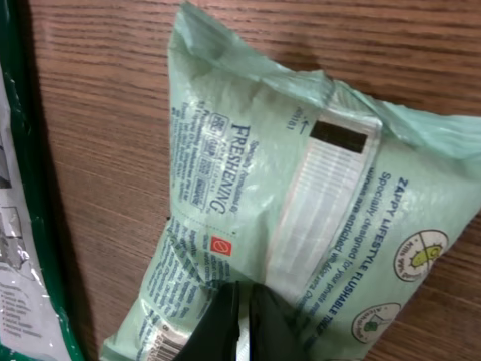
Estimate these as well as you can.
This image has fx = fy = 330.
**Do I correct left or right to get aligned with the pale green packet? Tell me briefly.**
My answer: right.

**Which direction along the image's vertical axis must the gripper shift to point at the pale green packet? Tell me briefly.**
Direction: up.

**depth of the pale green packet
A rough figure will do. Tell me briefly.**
About 7 centimeters.

